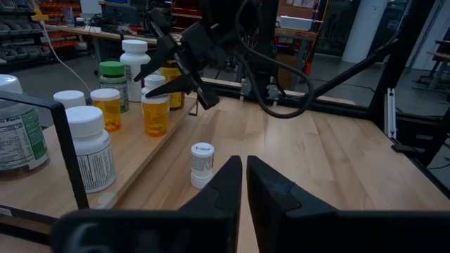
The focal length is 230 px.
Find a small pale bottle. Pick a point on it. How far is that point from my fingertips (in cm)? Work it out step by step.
Where the fingertips would meet: at (247, 168), depth ≈ 11.0 cm
Small pale bottle: at (202, 163), depth ≈ 34.1 cm
Ahead = object depth - fingertip depth = 34.1 - 11.0 = 23.1 cm
Right of the fingertips ≈ -4.7 cm
Down from the fingertips ≈ 3.3 cm
Total distance = √(ahead² + right² + down²) = √(23.1² + (-4.7)² + 3.3²) = 23.8 cm
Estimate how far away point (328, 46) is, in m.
4.683
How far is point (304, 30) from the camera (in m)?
2.214
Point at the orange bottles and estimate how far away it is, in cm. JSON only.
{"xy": [155, 112], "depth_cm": 38.7}
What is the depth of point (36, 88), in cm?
267.4
